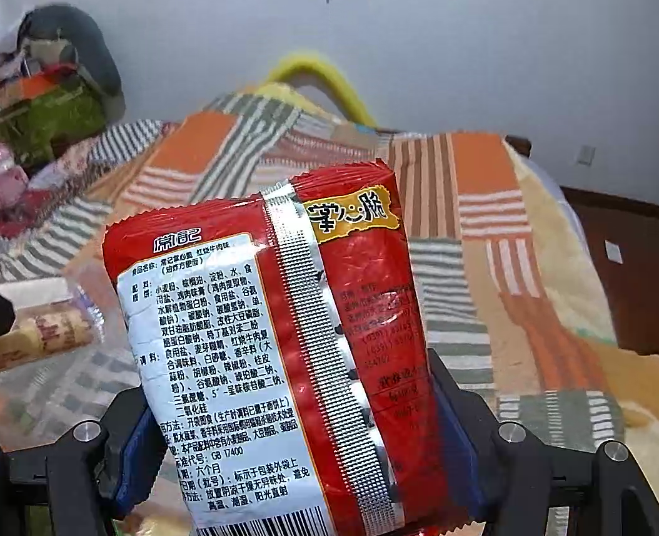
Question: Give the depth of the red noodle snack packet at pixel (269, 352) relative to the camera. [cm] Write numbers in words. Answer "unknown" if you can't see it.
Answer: Eight centimetres

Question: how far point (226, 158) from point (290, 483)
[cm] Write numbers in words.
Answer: Sixty-three centimetres

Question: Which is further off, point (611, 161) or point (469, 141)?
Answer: Point (611, 161)

